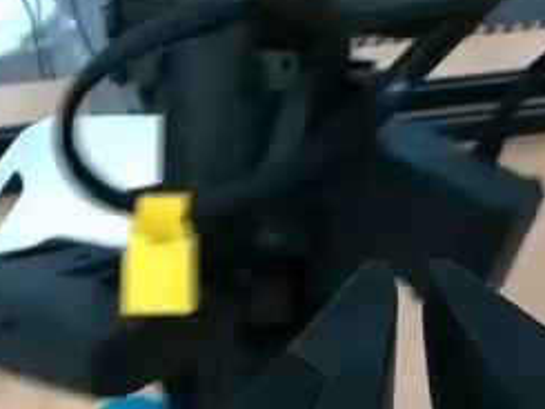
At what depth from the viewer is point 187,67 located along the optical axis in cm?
19.1

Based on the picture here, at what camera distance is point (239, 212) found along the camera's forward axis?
183mm

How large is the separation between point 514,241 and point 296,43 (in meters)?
0.075

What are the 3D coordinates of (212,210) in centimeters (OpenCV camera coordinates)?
(-1.4, 0.1, 18.0)

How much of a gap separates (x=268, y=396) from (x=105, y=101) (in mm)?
573

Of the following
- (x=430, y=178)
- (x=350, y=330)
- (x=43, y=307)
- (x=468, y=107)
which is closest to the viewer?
(x=350, y=330)

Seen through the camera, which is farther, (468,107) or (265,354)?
(468,107)

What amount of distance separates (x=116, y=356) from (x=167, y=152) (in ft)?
0.246

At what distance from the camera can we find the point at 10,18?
4.328ft

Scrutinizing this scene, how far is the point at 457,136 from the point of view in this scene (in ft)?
1.855

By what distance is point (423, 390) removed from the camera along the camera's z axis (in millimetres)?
398

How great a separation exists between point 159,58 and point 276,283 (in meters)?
0.069

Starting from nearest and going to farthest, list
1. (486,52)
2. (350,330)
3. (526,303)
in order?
(350,330)
(526,303)
(486,52)

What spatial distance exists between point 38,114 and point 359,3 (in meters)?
0.592

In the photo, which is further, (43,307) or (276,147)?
(276,147)

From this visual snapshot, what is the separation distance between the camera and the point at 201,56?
0.619 feet

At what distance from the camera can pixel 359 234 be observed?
19.1 cm

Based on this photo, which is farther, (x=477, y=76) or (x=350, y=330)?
(x=477, y=76)

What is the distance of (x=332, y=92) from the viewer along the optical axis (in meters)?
0.190

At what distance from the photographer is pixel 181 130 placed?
0.645 feet

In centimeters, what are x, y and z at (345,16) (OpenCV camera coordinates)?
(1.3, -3.3, 12.3)

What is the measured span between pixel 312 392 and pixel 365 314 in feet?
0.066

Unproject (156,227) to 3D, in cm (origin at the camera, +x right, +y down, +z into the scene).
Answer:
(-2.5, 0.5, 16.1)
